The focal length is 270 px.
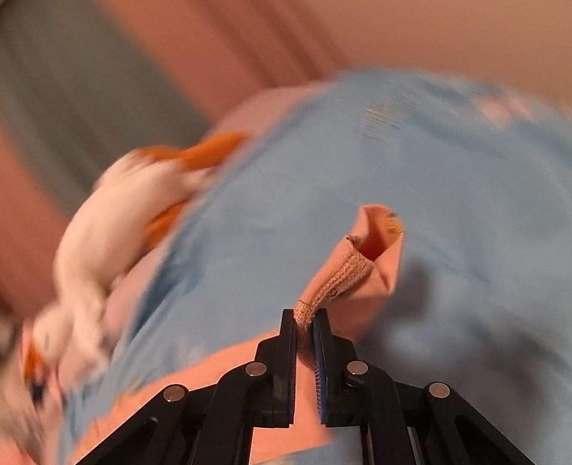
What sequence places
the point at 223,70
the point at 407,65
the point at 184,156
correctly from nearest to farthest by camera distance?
the point at 184,156 < the point at 407,65 < the point at 223,70

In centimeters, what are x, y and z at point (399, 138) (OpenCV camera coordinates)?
(15.1, -13.0, 32.5)

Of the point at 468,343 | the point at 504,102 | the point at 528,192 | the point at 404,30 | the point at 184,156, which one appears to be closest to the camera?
the point at 468,343

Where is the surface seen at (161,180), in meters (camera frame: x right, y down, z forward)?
(-0.257, -0.109, 0.500)

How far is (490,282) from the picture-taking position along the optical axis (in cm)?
14.7

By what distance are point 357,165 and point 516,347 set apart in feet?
0.97

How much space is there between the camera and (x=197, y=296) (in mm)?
401

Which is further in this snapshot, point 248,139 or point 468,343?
point 248,139

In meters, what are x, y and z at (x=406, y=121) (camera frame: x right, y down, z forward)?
(0.171, -0.165, 0.335)

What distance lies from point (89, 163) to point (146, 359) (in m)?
1.09

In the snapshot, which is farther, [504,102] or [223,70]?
[223,70]

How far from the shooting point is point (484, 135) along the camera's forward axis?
0.24 m

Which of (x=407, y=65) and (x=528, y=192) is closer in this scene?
(x=528, y=192)

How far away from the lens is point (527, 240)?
14.1 cm

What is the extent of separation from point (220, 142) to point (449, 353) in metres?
0.67

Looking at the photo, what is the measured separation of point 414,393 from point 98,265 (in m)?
0.64

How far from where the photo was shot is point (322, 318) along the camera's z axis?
11.1 centimetres

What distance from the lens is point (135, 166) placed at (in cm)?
52.7

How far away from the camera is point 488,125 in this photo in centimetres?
24.4

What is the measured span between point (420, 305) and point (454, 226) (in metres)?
0.08

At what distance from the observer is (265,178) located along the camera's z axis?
0.43 meters

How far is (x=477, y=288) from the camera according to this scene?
15.2 cm

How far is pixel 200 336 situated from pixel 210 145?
479 millimetres
